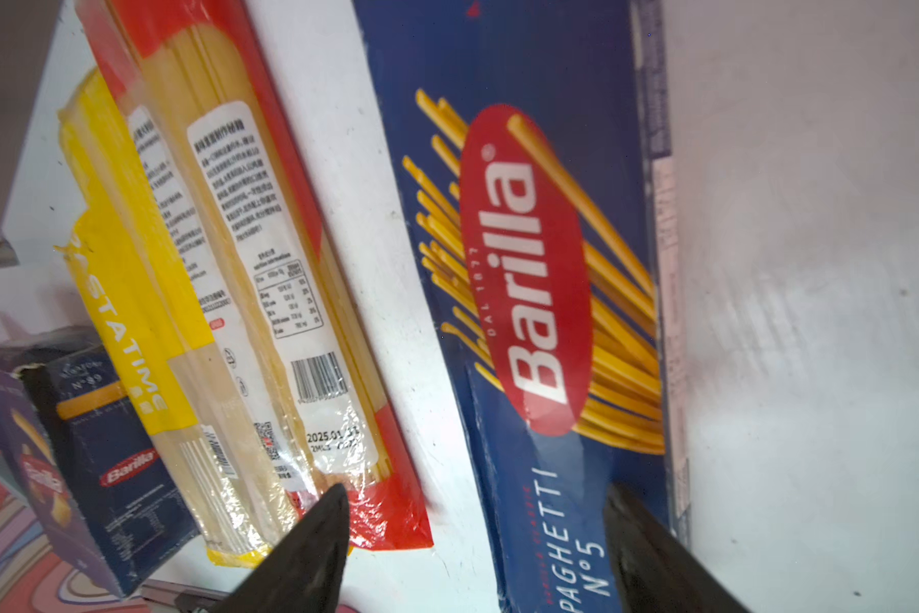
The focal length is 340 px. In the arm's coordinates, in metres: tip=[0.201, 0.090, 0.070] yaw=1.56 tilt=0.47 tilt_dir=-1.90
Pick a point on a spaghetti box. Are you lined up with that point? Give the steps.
Spaghetti box: pixel (114, 516)
Where the gripper would land: (496, 443)
Error right in the image ≈ -0.308 m
Error up in the image ≈ -0.156 m
Image right, in the arm's axes = (cos(yaw), sin(yaw)) = (cos(1.56), sin(1.56)) = (0.011, 1.000)
Image up, in the arm's axes = (-sin(yaw), cos(yaw)) = (-1.000, 0.011)
Move = error right · image right + error up · image up = -0.308 · (0.011, 1.000) + (-0.156) · (-1.000, 0.011) = (0.153, -0.310) m
Target = tip + move = (0.201, 0.090) + (0.153, -0.310) = (0.354, -0.220) m
Length of the move = √(0.153² + (-0.310)²) = 0.346 m
Lined up (within 0.02 m)? 0.346 ≥ 0.02, so no
